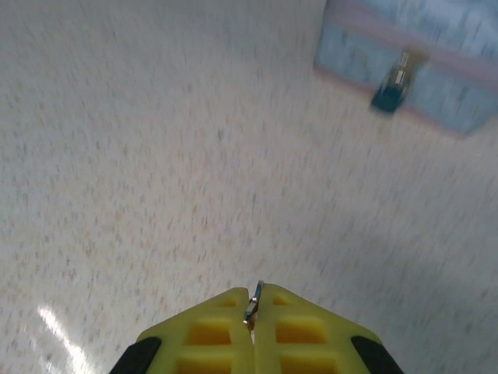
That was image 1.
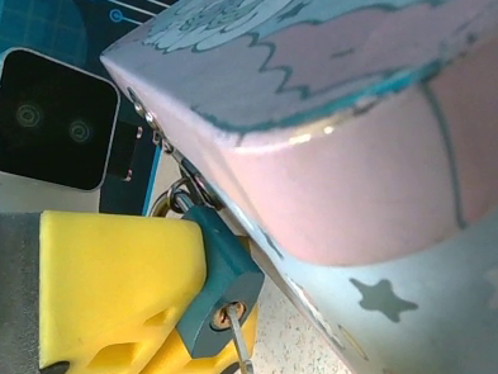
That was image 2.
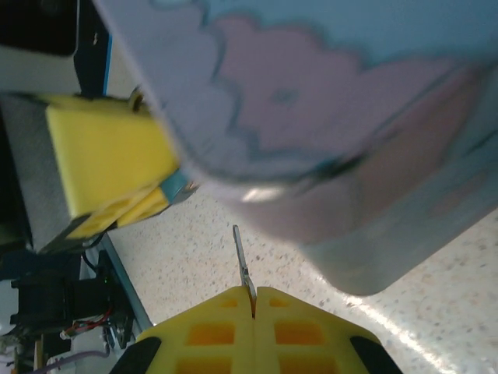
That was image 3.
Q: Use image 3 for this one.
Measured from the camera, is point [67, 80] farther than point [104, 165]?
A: Yes
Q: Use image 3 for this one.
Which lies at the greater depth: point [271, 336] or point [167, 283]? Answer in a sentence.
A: It would be point [167, 283].
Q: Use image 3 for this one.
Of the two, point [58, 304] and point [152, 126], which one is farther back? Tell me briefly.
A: Point [58, 304].
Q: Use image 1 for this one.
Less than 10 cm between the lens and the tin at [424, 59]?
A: No
